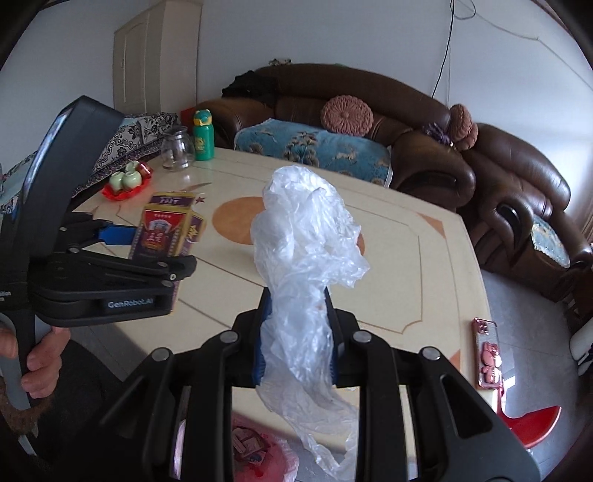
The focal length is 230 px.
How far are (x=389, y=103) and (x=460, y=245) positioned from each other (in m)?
1.253

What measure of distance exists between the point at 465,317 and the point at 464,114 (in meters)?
1.565

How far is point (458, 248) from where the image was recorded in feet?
1.786

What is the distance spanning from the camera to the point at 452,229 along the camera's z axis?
617 mm

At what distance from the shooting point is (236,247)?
474 millimetres

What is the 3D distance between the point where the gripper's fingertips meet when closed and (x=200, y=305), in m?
0.293

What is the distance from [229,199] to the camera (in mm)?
611

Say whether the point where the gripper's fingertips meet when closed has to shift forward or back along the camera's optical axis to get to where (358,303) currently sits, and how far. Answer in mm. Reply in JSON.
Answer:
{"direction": "forward", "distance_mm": 266}

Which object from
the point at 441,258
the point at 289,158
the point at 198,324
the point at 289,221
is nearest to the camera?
the point at 289,221

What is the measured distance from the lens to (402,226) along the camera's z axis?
59.6 centimetres

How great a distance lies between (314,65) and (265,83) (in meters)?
0.428

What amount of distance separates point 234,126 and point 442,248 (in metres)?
1.334

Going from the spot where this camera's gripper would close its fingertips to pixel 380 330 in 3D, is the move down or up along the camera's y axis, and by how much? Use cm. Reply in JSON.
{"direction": "down", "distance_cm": 12.2}

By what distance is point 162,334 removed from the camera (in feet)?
0.990

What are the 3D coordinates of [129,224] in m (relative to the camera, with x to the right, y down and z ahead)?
(-0.449, -0.037, 0.493)

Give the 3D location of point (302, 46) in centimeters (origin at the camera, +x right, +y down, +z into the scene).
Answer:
(5.3, -168.3, 147.8)

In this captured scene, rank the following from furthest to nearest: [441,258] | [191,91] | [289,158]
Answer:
[191,91]
[289,158]
[441,258]

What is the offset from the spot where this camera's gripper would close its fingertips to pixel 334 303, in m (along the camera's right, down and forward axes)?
(0.067, 0.080, 0.262)

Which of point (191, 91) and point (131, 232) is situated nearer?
point (131, 232)

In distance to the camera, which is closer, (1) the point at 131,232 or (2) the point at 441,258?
(1) the point at 131,232

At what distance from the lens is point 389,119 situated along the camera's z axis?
4.512 ft

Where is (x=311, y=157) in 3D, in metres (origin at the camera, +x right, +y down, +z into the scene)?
(0.077, -0.429, 1.161)

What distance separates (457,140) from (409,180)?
2.433 ft

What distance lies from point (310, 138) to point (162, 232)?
47.49 inches

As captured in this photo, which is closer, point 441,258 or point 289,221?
point 289,221

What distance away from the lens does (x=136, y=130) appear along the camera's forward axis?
128.5 centimetres

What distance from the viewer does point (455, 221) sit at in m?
0.659
